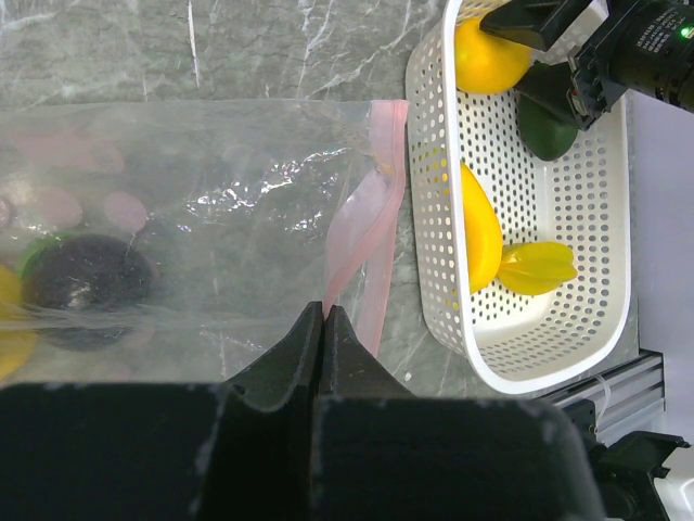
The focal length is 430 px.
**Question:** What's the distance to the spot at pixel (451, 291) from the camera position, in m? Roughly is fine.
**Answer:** 0.35 meters

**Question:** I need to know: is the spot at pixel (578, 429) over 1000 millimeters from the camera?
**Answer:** no

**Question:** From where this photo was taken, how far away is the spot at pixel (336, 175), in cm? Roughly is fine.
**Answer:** 37 centimeters

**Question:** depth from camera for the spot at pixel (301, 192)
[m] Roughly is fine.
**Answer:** 0.35 meters

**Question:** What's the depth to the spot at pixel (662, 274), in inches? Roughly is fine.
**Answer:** 25 inches

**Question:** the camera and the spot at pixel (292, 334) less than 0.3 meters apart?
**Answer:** yes

